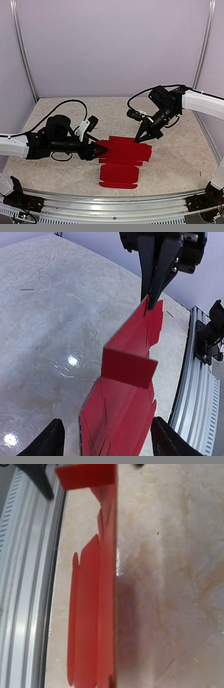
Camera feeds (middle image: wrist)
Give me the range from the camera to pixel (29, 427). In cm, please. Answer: 19.7 centimetres
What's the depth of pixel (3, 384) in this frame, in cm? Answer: 21.6 centimetres
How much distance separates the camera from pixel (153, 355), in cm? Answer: 37.6 centimetres
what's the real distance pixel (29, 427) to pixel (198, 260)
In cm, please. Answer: 31.8 centimetres
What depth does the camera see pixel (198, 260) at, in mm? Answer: 163 millimetres
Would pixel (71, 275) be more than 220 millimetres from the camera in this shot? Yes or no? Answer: yes
